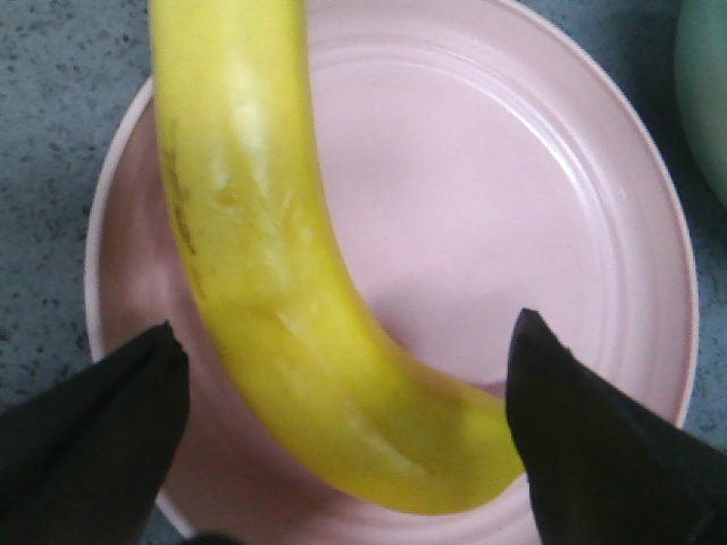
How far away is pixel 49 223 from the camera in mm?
161

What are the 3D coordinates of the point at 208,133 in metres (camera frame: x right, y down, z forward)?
(-0.035, -0.025, 0.124)

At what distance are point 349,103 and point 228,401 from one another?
10.6 centimetres

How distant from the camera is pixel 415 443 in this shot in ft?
0.442

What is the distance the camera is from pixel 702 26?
0.633 feet

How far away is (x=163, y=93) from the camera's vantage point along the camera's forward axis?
0.422ft

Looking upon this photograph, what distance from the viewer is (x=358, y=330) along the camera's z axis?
135mm

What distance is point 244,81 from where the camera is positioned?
125mm

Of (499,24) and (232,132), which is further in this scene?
(499,24)

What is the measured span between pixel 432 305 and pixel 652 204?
91 mm

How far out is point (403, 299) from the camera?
18.9 centimetres

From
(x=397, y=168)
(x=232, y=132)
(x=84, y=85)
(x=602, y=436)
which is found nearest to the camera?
(x=602, y=436)

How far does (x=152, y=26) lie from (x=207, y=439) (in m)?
0.107

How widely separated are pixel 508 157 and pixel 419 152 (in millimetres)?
36

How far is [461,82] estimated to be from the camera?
0.208 meters

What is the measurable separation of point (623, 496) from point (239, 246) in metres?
0.087

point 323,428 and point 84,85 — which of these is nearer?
point 323,428

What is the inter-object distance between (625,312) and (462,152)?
3.29 inches

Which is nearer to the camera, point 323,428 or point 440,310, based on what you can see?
point 323,428

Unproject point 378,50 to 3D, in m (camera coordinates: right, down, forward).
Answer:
(0.005, -0.070, 0.199)

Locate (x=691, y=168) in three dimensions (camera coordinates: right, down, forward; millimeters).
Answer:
(142, -34, 244)

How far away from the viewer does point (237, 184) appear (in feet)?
0.407

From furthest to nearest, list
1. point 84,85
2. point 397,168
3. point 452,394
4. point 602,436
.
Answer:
point 397,168
point 84,85
point 452,394
point 602,436
